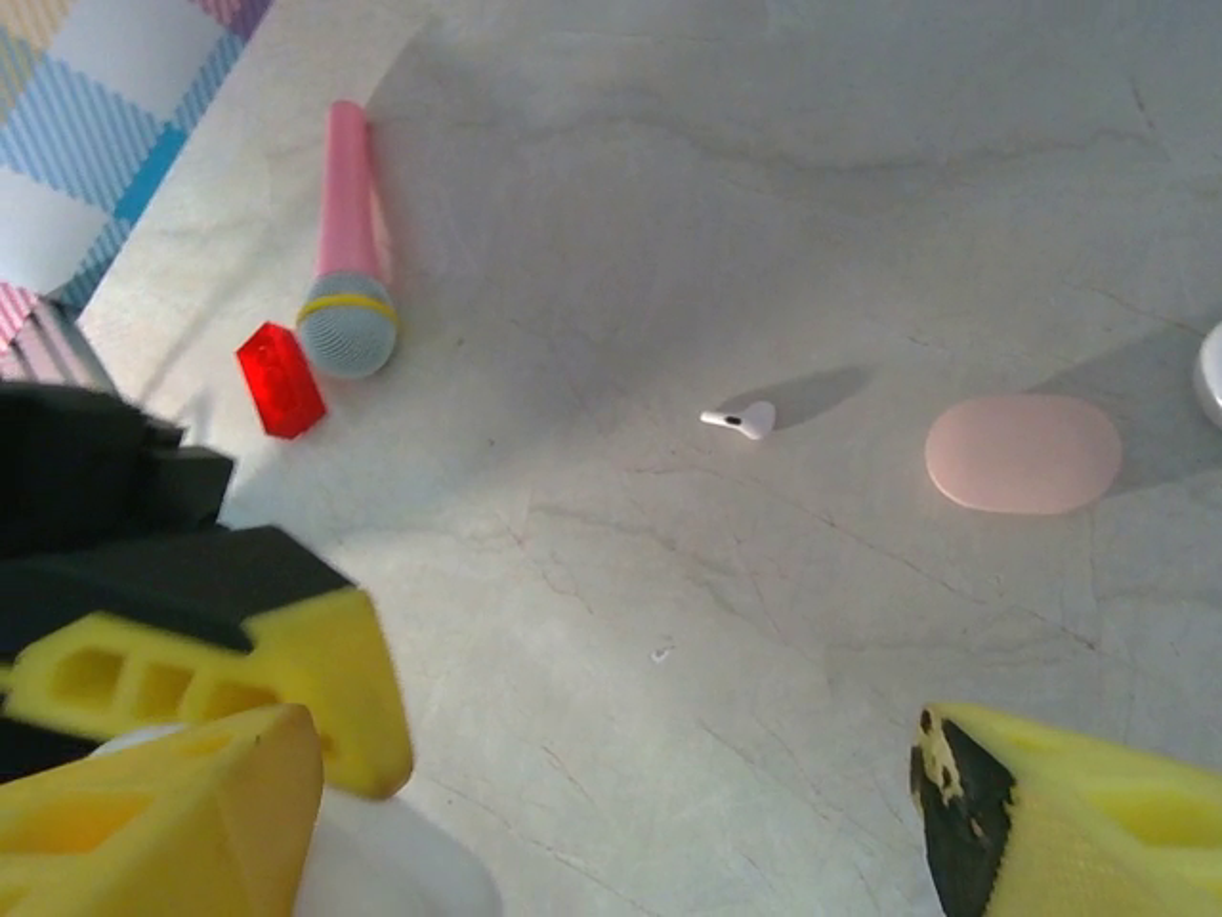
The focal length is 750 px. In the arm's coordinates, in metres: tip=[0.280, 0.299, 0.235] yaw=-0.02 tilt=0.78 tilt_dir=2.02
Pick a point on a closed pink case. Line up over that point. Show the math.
Closed pink case: at (1026, 457)
Where the gripper would land: (845, 662)
Error right in the picture: about 0.068 m
Error up in the picture: about 0.068 m
Picture right, in the arm's axes = (cos(yaw), sin(yaw)) = (cos(-0.02), sin(-0.02)) = (1.000, -0.020)
Picture up, in the arm's axes = (-sin(yaw), cos(yaw)) = (0.020, 1.000)
Move = error right * picture right + error up * picture up = 0.068 * (1.000, -0.020) + 0.068 * (0.020, 1.000) = (0.069, 0.067) m
Goal = tip + move = (0.280, 0.299) + (0.069, 0.067) = (0.349, 0.366) m
Length of the move = sqrt(0.069^2 + 0.067^2) = 0.096 m
Already lined up (within 0.02 m)? 0.096 >= 0.02, so no
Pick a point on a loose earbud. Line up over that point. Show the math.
Loose earbud: at (743, 419)
Where the gripper would land: (845, 662)
Error right in the picture: about -0.032 m
Error up in the picture: about 0.098 m
Picture right, in the arm's axes = (cos(yaw), sin(yaw)) = (cos(-0.02), sin(-0.02)) = (1.000, -0.020)
Picture up, in the arm's axes = (-sin(yaw), cos(yaw)) = (0.020, 1.000)
Move = error right * picture right + error up * picture up = -0.032 * (1.000, -0.020) + 0.098 * (0.020, 1.000) = (-0.030, 0.099) m
Goal = tip + move = (0.280, 0.299) + (-0.030, 0.099) = (0.250, 0.398) m
Length of the move = sqrt((-0.030)^2 + 0.099^2) = 0.103 m
Already lined up (within 0.02 m)? 0.103 >= 0.02, so no
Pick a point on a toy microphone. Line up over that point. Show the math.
Toy microphone: at (348, 230)
Where the gripper would land: (845, 662)
Error right in the picture: about -0.244 m
Error up in the picture: about 0.228 m
Picture right, in the arm's axes = (cos(yaw), sin(yaw)) = (cos(-0.02), sin(-0.02)) = (1.000, -0.020)
Picture up, in the arm's axes = (-sin(yaw), cos(yaw)) = (0.020, 1.000)
Move = error right * picture right + error up * picture up = -0.244 * (1.000, -0.020) + 0.228 * (0.020, 1.000) = (-0.239, 0.233) m
Goal = tip + move = (0.280, 0.299) + (-0.239, 0.233) = (0.041, 0.532) m
Length of the move = sqrt((-0.239)^2 + 0.233^2) = 0.334 m
Already lined up (within 0.02 m)? 0.334 >= 0.02, so no
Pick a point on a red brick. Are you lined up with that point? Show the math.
Red brick: at (279, 379)
Where the gripper would land: (845, 662)
Error right in the picture: about -0.299 m
Error up in the picture: about 0.154 m
Picture right, in the arm's axes = (cos(yaw), sin(yaw)) = (cos(-0.02), sin(-0.02)) = (1.000, -0.020)
Picture up, in the arm's axes = (-sin(yaw), cos(yaw)) = (0.020, 1.000)
Move = error right * picture right + error up * picture up = -0.299 * (1.000, -0.020) + 0.154 * (0.020, 1.000) = (-0.296, 0.160) m
Goal = tip + move = (0.280, 0.299) + (-0.296, 0.160) = (-0.016, 0.459) m
Length of the move = sqrt((-0.296)^2 + 0.160^2) = 0.336 m
Lined up (within 0.02 m)? 0.336 >= 0.02, so no
